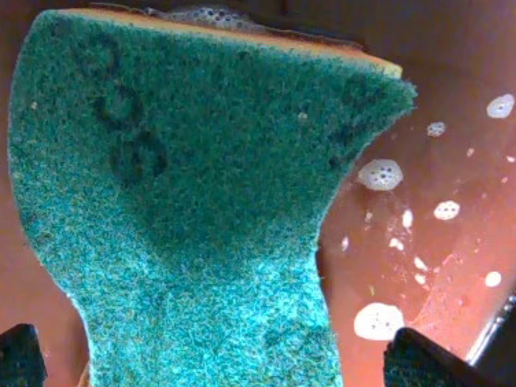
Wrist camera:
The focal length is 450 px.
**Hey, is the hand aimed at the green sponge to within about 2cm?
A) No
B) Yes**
A

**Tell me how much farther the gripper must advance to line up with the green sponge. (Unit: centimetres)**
0.6cm

